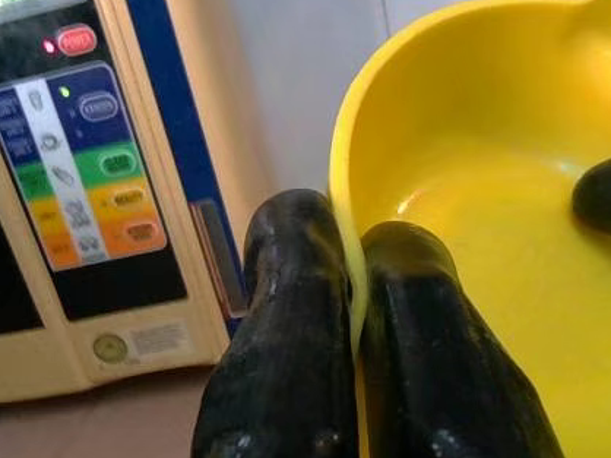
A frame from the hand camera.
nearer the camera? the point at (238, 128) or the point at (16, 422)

point at (238, 128)

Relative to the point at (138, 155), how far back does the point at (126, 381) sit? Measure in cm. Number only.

8.4

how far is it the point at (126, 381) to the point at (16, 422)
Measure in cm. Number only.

6.9

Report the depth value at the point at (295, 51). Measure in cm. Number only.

44.9

